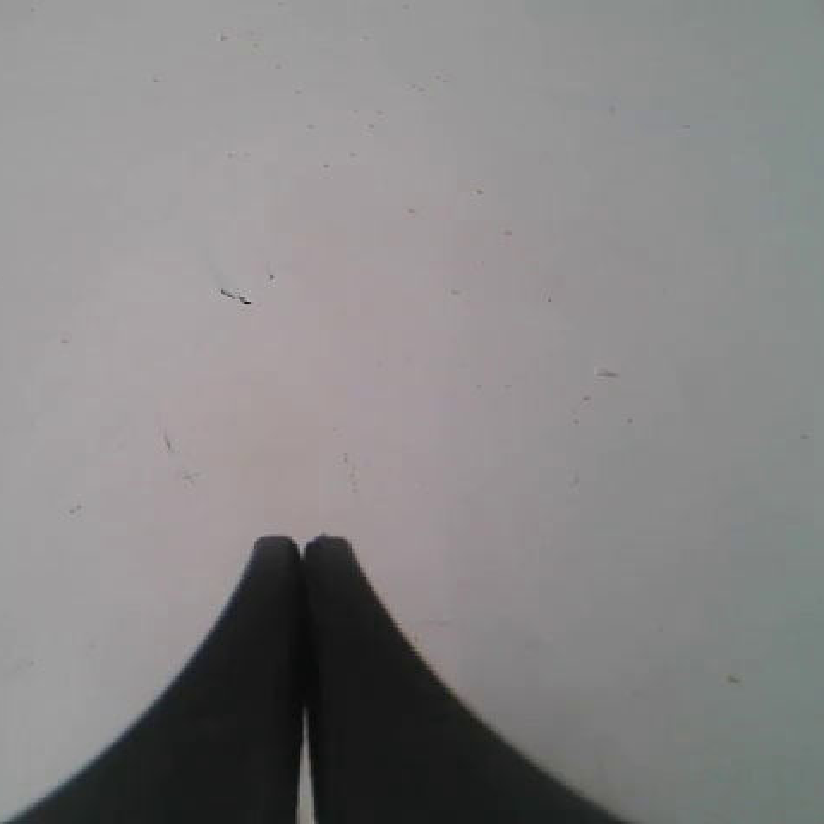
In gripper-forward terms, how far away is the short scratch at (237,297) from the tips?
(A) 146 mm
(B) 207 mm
B
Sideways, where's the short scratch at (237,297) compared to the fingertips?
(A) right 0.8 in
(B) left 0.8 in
B
